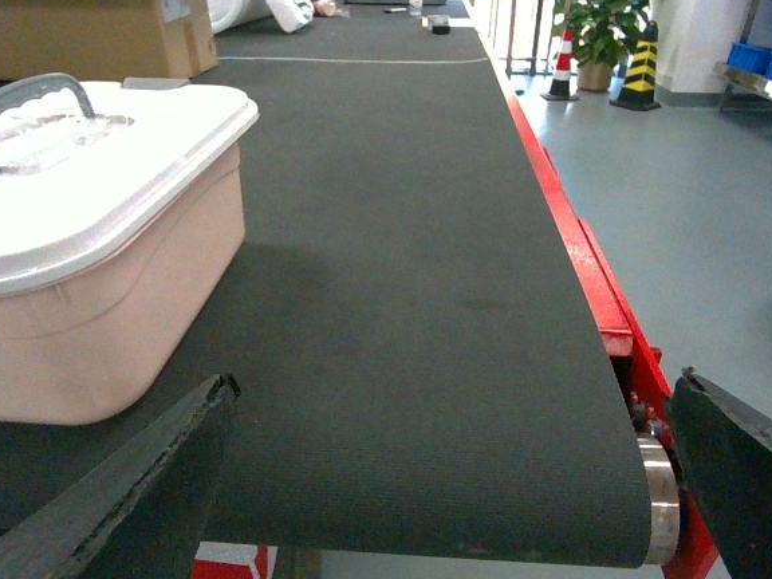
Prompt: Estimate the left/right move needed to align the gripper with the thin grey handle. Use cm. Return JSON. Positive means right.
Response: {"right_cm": -27.7}

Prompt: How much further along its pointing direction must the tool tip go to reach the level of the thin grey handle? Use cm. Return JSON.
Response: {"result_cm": 29.1}

